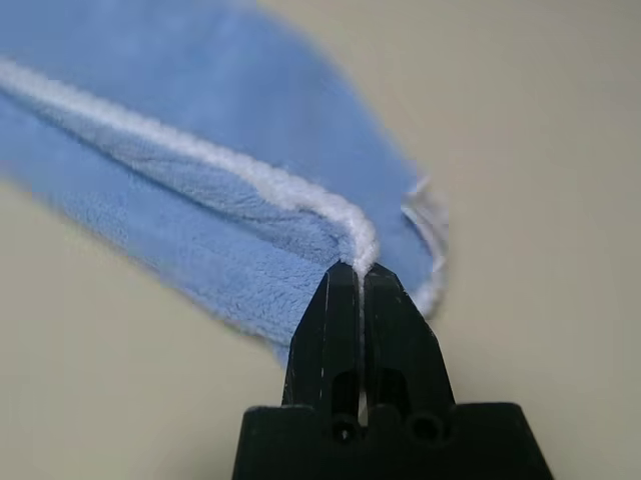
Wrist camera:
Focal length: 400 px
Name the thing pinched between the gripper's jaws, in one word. Cloth
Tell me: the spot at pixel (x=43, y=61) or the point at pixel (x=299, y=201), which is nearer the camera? The point at pixel (x=299, y=201)
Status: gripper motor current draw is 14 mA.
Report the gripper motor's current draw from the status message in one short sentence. The gripper motor is drawing 14 mA.
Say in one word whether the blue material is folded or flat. Folded
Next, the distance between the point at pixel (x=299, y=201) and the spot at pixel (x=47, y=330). 0.107 m
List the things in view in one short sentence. A black gripper and a blue cloth with white trim are in view over a plain beige surface.
